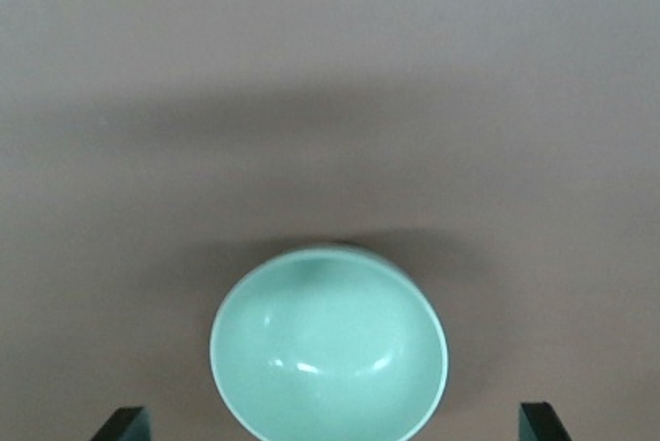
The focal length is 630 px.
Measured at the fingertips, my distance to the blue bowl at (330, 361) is 24.6 cm.
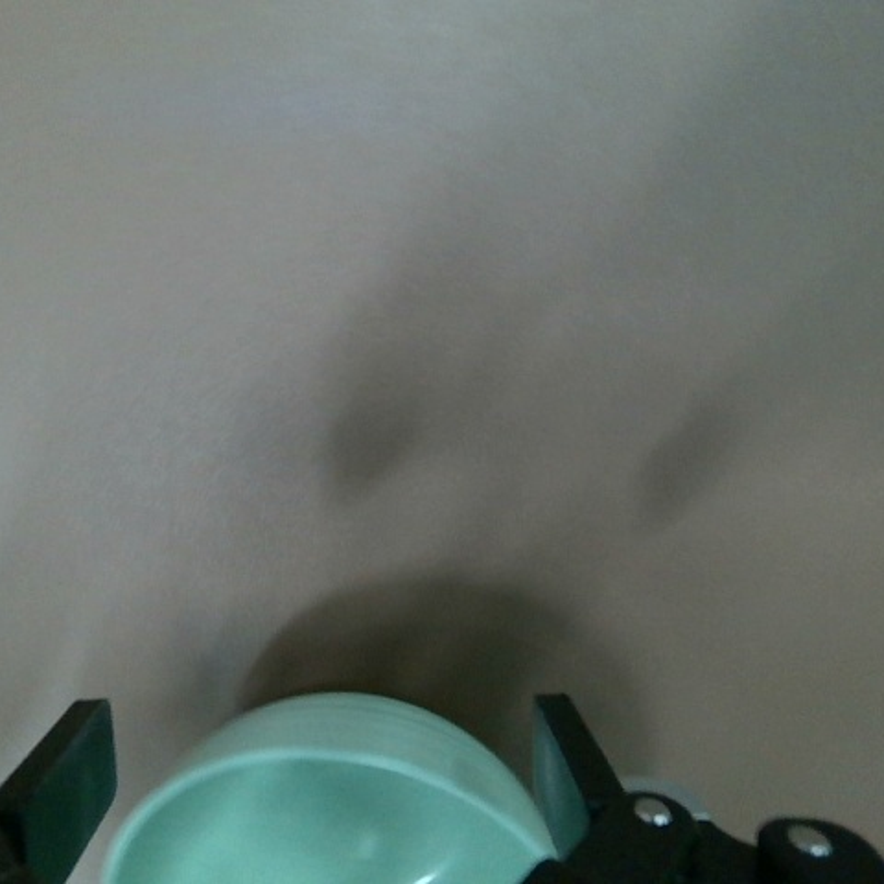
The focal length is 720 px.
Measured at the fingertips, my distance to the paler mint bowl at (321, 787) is 5.5 cm.
